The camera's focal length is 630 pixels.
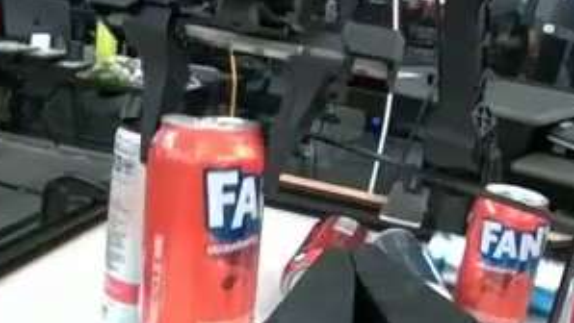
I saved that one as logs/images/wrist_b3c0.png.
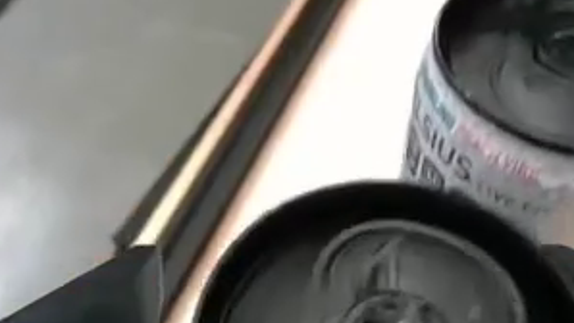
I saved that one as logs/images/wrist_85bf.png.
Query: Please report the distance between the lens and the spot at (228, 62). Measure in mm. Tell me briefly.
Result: It's 1665 millimetres away.
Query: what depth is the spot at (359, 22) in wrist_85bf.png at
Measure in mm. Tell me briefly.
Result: 442 millimetres.
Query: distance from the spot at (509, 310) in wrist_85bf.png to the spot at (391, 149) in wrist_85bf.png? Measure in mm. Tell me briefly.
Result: ~281 millimetres
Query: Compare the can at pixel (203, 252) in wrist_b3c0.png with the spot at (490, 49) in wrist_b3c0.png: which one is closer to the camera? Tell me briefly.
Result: That would be the can at pixel (203, 252) in wrist_b3c0.png.
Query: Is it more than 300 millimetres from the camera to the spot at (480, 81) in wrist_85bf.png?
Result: No
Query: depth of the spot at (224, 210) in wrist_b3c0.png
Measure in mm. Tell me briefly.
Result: Depth: 329 millimetres.
